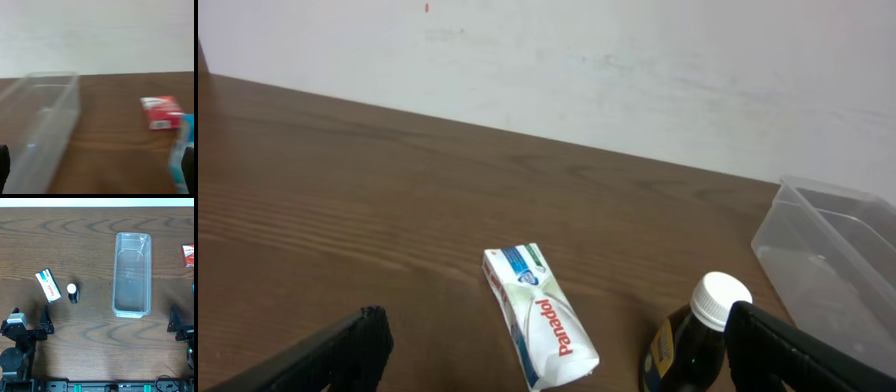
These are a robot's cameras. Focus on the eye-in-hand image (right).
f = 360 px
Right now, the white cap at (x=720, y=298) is 14.8 centimeters from the gripper tips.
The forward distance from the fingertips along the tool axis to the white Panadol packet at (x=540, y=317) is 12.6 centimeters.
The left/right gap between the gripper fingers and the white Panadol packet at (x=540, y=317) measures 0.8 centimeters to the left.
